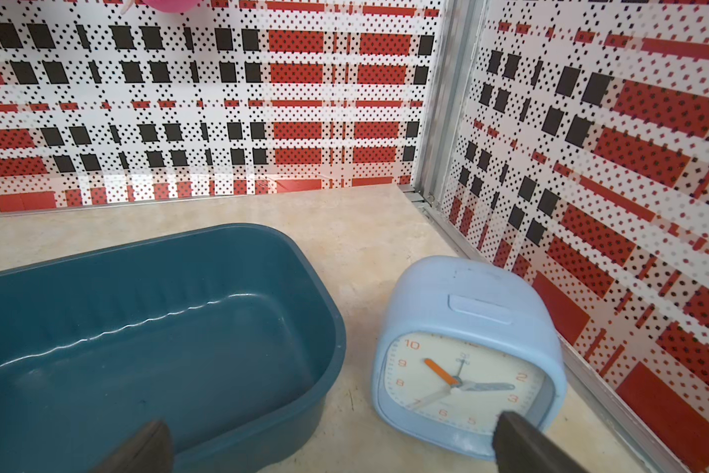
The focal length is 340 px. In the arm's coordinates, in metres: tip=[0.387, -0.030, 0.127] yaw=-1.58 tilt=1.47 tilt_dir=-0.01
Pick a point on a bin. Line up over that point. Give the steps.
Bin: at (158, 279)
Where the gripper would land: below the image
Gap right in the image: about -0.128 m
Gap up in the image: about 0.146 m
Image right, in the arm's axes = (cos(yaw), sin(yaw)) = (cos(-1.58), sin(-1.58)) = (-0.009, -1.000)
Image up, in the arm's axes = (-sin(yaw), cos(yaw)) = (1.000, -0.009)
Move = gap right * image right + gap up * image up = -0.128 * (-0.009, -1.000) + 0.146 * (1.000, -0.009) = (0.147, 0.127) m
Target = tip + move = (0.387, -0.030) + (0.147, 0.127) = (0.534, 0.097) m
Length of the move = sqrt(0.147^2 + 0.127^2) = 0.194 m
Lined up already (within 0.02 m)? 0.194 >= 0.02, so no
